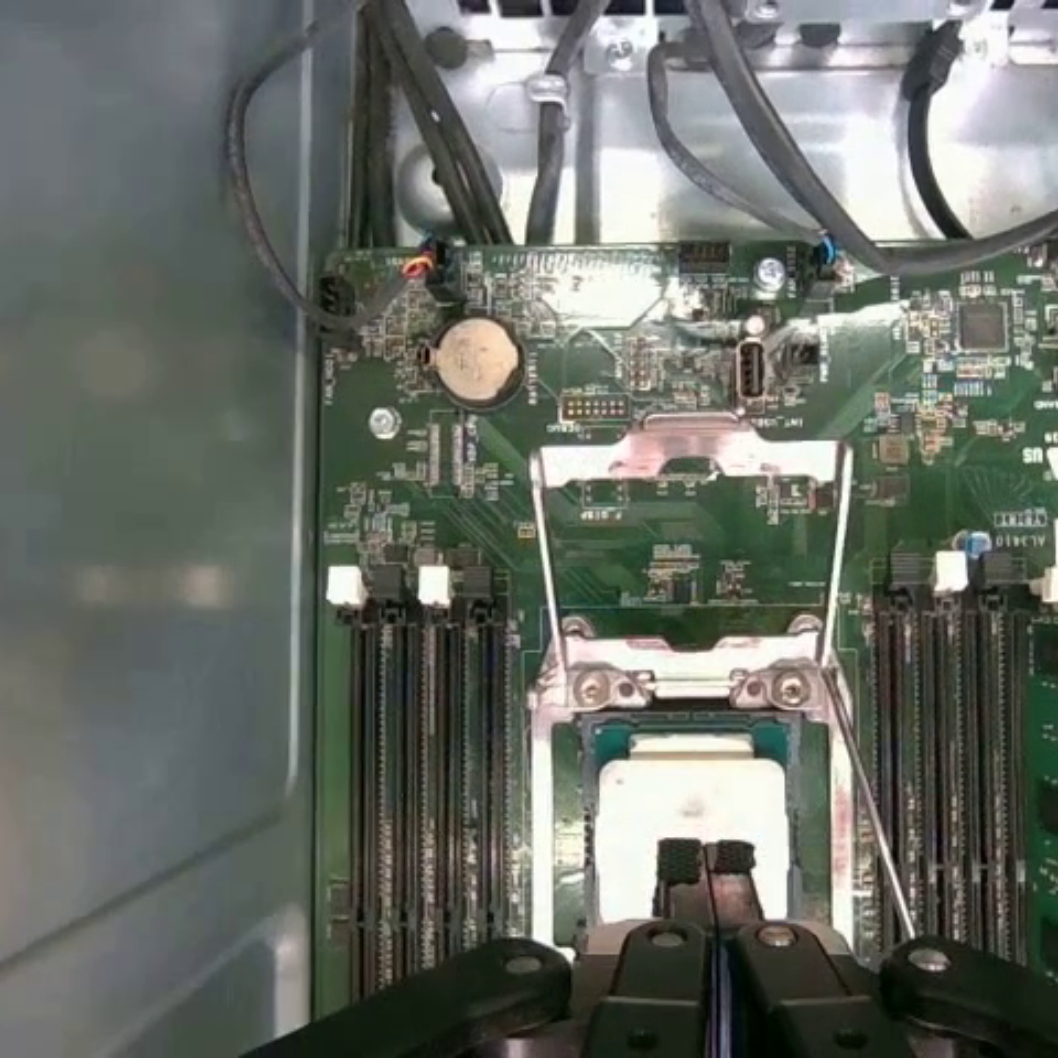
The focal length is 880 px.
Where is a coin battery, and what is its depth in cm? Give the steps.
Location: (474, 360)
Endpoints: (454, 321), (504, 401)
Apparent size = √((504 − 454)² + (401 − 321)²) = 94 px
Actual size ≈ 2.3 cm
Distance = focal length × actual size ÷ apparent size = 880 × 2.3 ÷ 94 = 21.5 cm
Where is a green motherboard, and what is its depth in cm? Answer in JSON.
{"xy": [1017, 400], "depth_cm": 21.1}
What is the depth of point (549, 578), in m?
0.202
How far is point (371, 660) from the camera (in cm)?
20.6
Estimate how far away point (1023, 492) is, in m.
0.210
